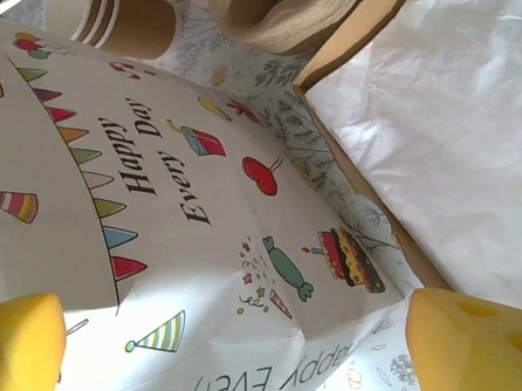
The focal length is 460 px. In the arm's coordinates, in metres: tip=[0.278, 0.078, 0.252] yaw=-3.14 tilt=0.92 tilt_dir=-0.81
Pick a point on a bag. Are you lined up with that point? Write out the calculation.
Bag: pixel (129, 191)
Where the gripper would land if lowered straight down: (489, 251)
Gap right in the image ≈ -0.100 m
Gap up in the image ≈ 0.032 m
Image right, in the arm's axes = (cos(yaw), sin(yaw)) = (cos(-3.14), sin(-3.14)) = (-1.000, -0.002)
Image up, in the arm's axes = (-sin(yaw), cos(yaw)) = (0.002, -1.000)
Move = gap right · image right + gap up · image up = -0.100 · (-1.000, -0.002) + 0.032 · (0.002, -1.000) = (0.100, -0.032) m
New position = tip + move = (0.278, 0.078) + (0.100, -0.032) = (0.378, 0.046) m
Distance to move = √(0.100² + (-0.032)²) = 0.105 m
Lined up (within 0.02 m)? 0.105 ≥ 0.02, so no
